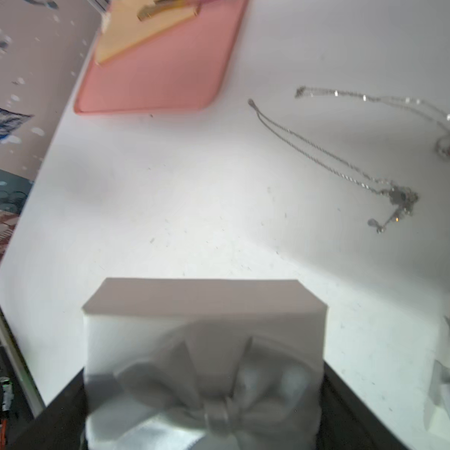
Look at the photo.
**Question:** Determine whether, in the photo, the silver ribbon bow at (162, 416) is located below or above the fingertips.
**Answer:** Below.

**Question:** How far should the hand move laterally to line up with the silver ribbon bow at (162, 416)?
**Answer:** Left 1.3 centimetres.

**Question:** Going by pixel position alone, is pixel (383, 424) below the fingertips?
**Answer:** Yes.

